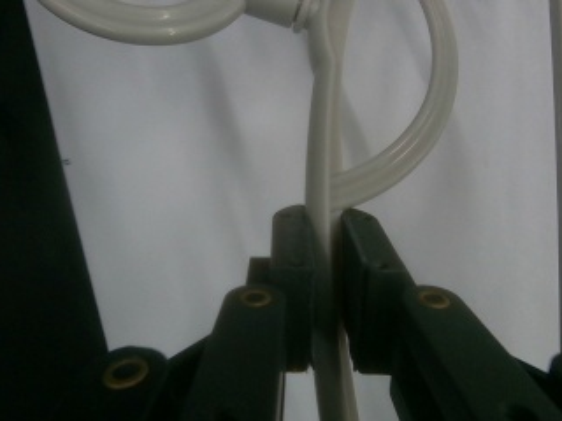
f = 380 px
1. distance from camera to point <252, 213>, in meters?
0.175 m
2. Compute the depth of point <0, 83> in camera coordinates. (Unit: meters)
0.232 m
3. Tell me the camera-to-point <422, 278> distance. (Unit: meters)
0.178 m
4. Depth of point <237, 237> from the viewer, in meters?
0.172 m
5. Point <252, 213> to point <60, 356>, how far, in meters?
0.110 m
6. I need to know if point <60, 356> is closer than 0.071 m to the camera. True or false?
false
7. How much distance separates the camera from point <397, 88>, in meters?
0.197 m
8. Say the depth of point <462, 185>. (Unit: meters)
0.190 m
